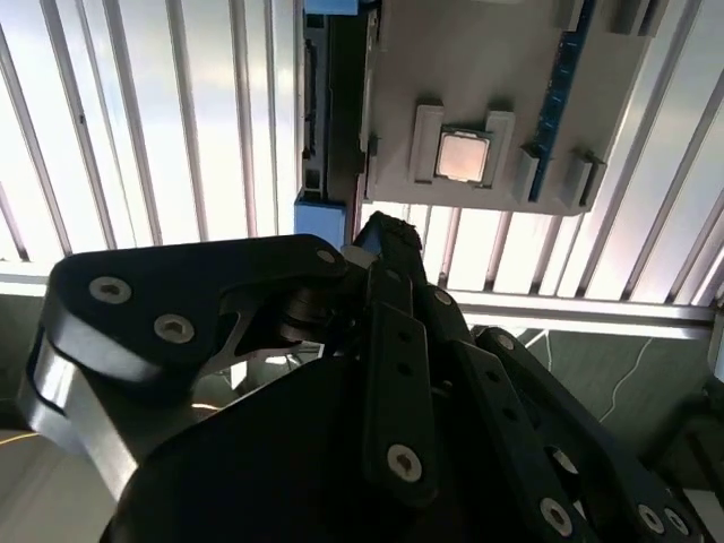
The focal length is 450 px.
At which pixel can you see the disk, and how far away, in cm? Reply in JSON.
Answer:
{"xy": [329, 112], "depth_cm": 16.1}

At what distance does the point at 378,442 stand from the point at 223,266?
0.156 ft

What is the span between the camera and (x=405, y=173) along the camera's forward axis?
322 mm

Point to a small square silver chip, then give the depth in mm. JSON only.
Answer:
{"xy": [463, 155], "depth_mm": 306}

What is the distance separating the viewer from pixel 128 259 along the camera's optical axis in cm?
8.0

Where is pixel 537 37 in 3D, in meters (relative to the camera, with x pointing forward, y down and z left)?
(0.273, -0.142, -0.109)

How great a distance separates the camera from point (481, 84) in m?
0.289

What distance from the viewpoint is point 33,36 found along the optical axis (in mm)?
292

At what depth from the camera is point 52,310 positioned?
0.225 ft

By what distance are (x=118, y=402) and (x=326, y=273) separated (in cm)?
5.2

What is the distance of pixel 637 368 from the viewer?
1.528 m

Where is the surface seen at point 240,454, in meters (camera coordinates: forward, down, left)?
(0.063, 0.026, 0.017)

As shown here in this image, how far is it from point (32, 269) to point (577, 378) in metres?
1.620

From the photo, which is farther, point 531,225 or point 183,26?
point 531,225

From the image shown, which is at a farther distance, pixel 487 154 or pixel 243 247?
pixel 487 154

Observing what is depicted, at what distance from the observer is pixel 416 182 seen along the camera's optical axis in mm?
317

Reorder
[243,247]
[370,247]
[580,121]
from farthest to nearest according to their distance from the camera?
[580,121], [370,247], [243,247]

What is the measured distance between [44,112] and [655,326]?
526mm

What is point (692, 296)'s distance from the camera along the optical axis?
385 millimetres
